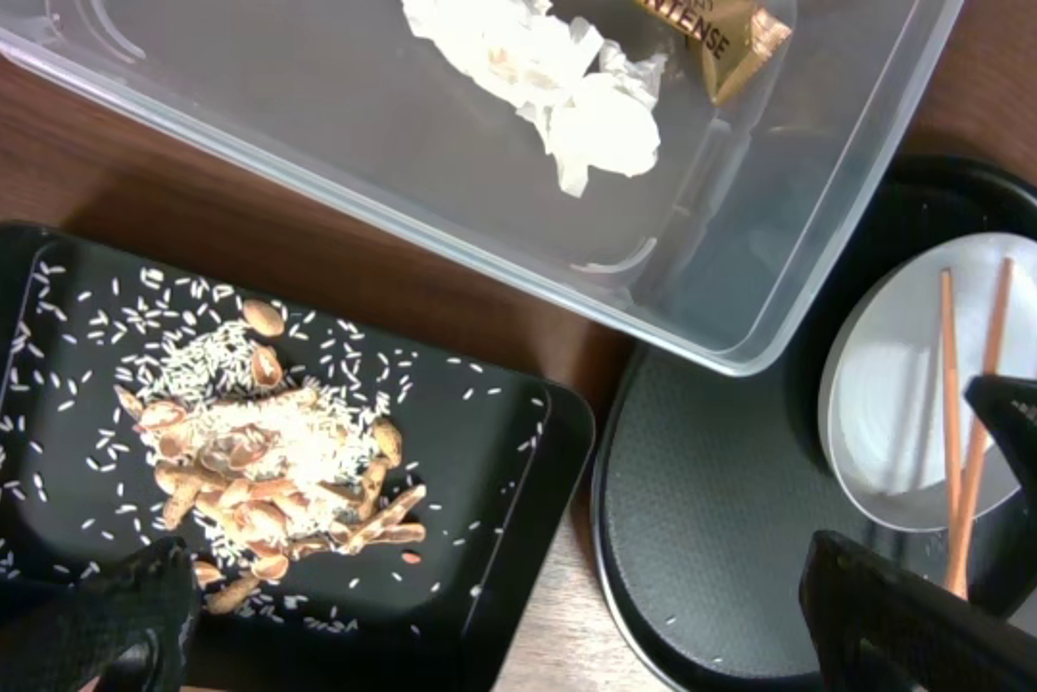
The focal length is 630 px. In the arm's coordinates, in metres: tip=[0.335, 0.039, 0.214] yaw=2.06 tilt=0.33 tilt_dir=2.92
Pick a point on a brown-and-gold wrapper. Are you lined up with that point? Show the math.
Brown-and-gold wrapper: pixel (730, 27)
Spot straight below the gripper: (404, 321)
Gap right in the picture ~ 0.145 m
Gap up in the picture ~ 0.137 m
Picture right, in the arm's axes = (cos(yaw), sin(yaw)) = (cos(2.06), sin(2.06)) = (-0.470, 0.883)
Picture up, in the arm's axes = (-sin(yaw), cos(yaw)) = (-0.883, -0.470)
Move = gap right * picture right + gap up * picture up = 0.145 * (-0.470, 0.883) + 0.137 * (-0.883, -0.470) = (-0.189, 0.064) m
Target = tip + move = (0.335, 0.039) + (-0.189, 0.064) = (0.146, 0.103) m
Distance to move = sqrt((-0.189)**2 + 0.064**2) = 0.200 m
Lined up (within 0.02 m)? 0.200 >= 0.02, so no
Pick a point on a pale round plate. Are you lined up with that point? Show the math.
Pale round plate: pixel (880, 387)
Spot straight below the gripper: (404, 321)
Gap right in the picture ~ 0.286 m
Gap up in the picture ~ -0.047 m
Picture right, in the arm's axes = (cos(yaw), sin(yaw)) = (cos(2.06), sin(2.06)) = (-0.470, 0.883)
Picture up, in the arm's axes = (-sin(yaw), cos(yaw)) = (-0.883, -0.470)
Move = gap right * picture right + gap up * picture up = 0.286 * (-0.470, 0.883) + (-0.047) * (-0.883, -0.470) = (-0.093, 0.275) m
Target = tip + move = (0.335, 0.039) + (-0.093, 0.275) = (0.242, 0.314) m
Distance to move = sqrt((-0.093)**2 + 0.275**2) = 0.290 m
Lined up (within 0.02 m)? 0.290 >= 0.02, so no
